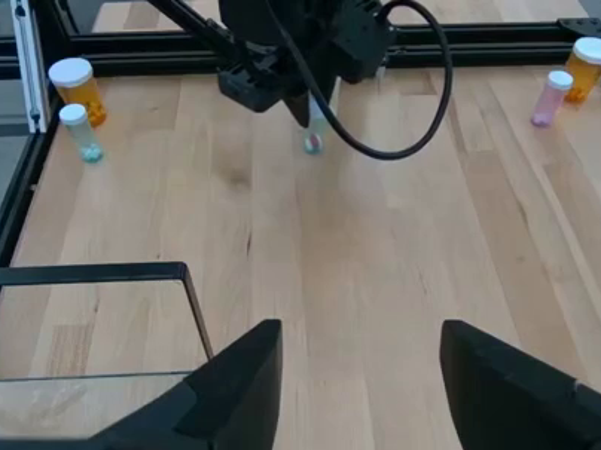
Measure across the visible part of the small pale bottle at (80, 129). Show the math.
Real size ≈ 6.7 cm
Edge pixels: (67, 104), (96, 161)
Size in the image = sqrt((96 - 67)^2 + (161 - 104)^2) = 64 px
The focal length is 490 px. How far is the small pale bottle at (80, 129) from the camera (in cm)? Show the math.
Distance from the camera = focal length * real size / size in the image = 490 * 6.7 / 64 = 51.3 cm
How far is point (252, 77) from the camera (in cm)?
41.0
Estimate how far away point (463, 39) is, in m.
0.679
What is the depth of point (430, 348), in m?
0.423
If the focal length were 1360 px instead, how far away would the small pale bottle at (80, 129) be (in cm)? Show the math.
Distance from the camera = focal length * real size / size in the image = 1360 * 6.7 / 64 = 142.4 cm
